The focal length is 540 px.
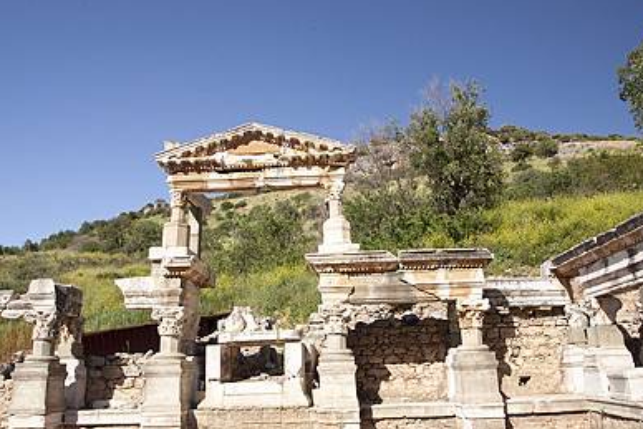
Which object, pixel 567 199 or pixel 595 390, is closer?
pixel 595 390

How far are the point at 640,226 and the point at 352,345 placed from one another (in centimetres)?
615

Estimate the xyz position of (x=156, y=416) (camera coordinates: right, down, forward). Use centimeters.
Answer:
(-298, 366, 961)

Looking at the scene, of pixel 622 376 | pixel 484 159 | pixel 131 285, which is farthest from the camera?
pixel 484 159

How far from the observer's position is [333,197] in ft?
38.1

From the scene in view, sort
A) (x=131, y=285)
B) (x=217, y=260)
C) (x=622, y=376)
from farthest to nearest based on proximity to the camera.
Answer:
(x=217, y=260), (x=131, y=285), (x=622, y=376)

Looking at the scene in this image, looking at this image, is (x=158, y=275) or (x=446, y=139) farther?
(x=446, y=139)

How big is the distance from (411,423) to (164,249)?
6141 millimetres

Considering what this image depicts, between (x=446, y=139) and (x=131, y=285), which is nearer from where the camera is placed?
(x=131, y=285)

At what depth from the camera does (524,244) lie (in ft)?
60.7

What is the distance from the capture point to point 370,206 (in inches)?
996

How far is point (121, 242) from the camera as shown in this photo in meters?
45.1

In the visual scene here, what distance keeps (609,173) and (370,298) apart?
1105 inches

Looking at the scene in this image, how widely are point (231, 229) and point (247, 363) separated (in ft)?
93.2

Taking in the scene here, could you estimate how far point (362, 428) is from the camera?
32.3 ft

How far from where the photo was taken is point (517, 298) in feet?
37.0

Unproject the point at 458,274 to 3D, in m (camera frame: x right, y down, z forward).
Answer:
(2.63, 1.16, 10.23)

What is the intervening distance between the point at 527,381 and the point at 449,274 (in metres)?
3.18

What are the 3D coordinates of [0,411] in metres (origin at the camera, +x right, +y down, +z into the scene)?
(-6.71, 4.14, 11.23)

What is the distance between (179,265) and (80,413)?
343cm

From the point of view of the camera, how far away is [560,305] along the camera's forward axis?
11233 mm

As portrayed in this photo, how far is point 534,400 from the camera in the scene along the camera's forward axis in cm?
987

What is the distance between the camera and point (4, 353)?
1590 centimetres
